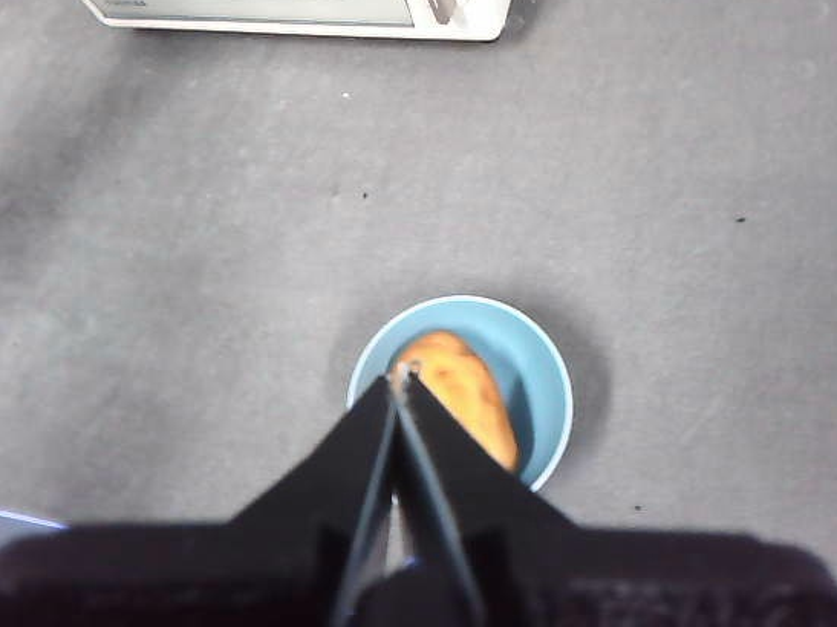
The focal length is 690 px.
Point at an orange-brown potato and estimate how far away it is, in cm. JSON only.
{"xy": [456, 375], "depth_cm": 37.2}
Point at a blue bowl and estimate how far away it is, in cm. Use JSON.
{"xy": [521, 355], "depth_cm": 40.1}
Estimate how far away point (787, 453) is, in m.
0.370
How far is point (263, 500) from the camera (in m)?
0.085
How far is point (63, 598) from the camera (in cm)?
5.2
